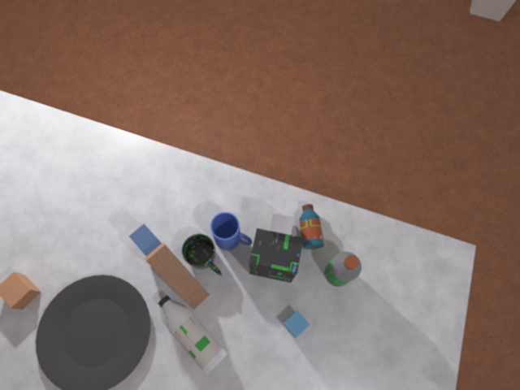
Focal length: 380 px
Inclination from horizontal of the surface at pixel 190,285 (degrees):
56
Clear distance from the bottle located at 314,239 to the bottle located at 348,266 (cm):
4.1
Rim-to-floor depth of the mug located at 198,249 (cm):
6.6
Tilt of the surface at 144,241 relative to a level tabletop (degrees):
0
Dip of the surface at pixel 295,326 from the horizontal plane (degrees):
1
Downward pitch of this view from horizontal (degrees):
69
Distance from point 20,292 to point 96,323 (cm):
19.0
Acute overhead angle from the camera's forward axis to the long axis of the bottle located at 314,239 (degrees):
9
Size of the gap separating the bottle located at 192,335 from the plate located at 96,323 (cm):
3.0
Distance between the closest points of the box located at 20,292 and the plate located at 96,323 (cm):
4.4
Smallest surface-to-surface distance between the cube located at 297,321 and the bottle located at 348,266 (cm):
11.2
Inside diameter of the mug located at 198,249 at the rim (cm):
7.5
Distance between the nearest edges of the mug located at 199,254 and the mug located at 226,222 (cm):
0.7
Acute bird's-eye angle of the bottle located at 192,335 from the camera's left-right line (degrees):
46
